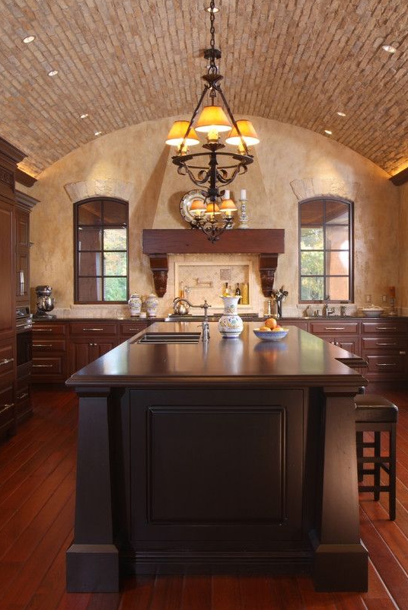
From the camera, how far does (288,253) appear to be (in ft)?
26.3

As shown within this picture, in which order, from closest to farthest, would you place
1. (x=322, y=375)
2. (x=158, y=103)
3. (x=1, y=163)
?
(x=322, y=375) < (x=1, y=163) < (x=158, y=103)

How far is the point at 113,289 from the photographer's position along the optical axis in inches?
321

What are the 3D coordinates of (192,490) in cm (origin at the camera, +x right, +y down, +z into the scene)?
(-5, 87, 267)

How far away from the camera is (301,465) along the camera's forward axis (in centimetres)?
266

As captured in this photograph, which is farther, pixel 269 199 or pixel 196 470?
pixel 269 199

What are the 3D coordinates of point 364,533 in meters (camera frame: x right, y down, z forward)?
(0.88, 1.24, 3.10)

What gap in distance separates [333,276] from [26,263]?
4.27 meters

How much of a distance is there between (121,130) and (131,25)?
106 inches

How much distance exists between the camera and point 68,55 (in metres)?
5.48

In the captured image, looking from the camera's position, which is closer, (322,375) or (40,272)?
(322,375)

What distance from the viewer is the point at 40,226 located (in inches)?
317

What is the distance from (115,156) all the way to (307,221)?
9.51ft

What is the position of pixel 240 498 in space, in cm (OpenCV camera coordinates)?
(17, 90, 266)

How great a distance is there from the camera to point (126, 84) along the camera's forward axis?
21.6 ft

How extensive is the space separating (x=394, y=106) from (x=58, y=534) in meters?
5.34

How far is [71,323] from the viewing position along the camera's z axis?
7459mm

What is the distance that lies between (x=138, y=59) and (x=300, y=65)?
1.75 meters

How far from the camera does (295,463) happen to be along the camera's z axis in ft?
8.71

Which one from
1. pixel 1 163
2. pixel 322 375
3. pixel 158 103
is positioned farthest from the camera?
pixel 158 103

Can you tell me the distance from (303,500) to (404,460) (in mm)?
2061

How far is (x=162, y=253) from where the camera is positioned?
7.59 meters

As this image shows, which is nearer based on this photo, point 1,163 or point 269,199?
point 1,163
